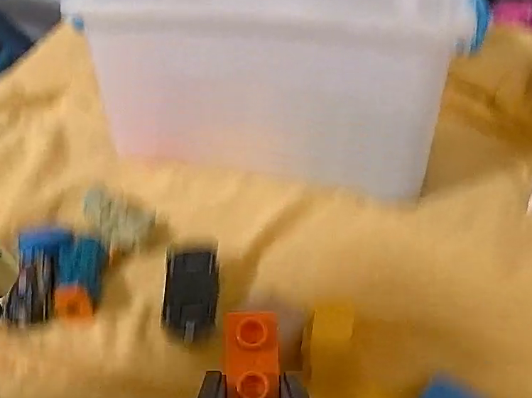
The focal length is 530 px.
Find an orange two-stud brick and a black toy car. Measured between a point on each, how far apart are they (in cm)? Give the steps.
Orange two-stud brick: at (251, 364), depth ≈ 12.7 cm
Black toy car: at (192, 286), depth ≈ 27.7 cm
Gap across the image ≈ 3.5 cm
Depth gap = 27.7 − 12.7 = 15.0 cm
Distance = √(gap across the image² + depth gap²) = √(3.5² + 15.0²) = 15.4 cm
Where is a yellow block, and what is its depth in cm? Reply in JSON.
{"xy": [327, 339], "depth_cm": 23.6}
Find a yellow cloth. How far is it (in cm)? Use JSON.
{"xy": [469, 268], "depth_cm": 29.9}
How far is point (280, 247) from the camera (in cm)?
31.8
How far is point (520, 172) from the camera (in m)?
0.368
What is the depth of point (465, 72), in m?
0.406
